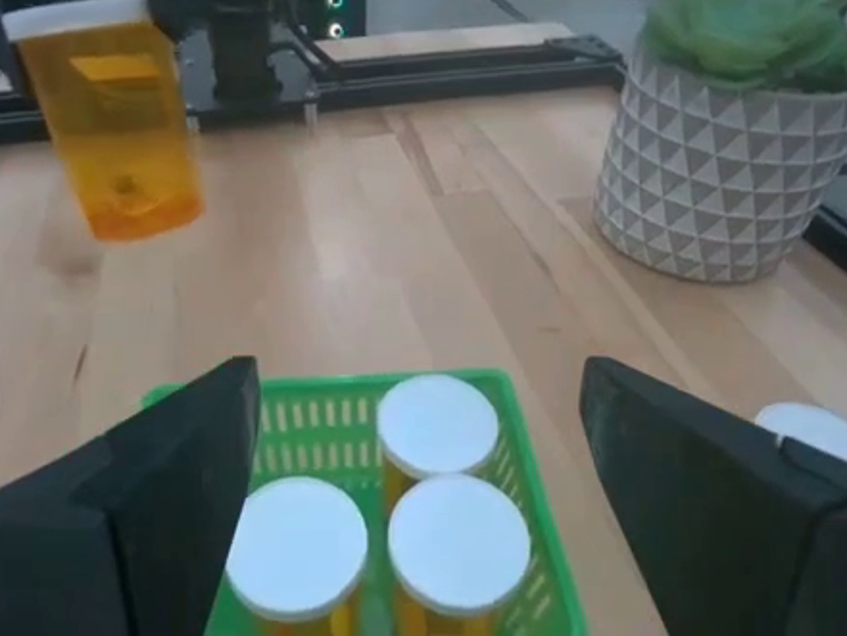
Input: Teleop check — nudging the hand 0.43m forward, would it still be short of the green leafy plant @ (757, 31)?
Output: nope
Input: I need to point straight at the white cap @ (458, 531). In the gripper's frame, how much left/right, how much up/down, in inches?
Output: right 0.7in / down 3.3in
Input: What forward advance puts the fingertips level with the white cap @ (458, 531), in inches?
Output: 2.4in
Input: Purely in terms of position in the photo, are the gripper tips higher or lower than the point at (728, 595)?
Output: higher
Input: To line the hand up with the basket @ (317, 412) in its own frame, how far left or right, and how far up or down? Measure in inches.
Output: left 1.3in / down 3.5in
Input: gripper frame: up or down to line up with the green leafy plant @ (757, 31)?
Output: up
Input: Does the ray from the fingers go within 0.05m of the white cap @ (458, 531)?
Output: nope
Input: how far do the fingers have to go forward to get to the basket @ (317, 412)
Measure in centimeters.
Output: 13.9cm
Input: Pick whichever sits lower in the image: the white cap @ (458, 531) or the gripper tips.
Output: the white cap @ (458, 531)
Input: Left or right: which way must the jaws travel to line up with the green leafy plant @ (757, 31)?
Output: right
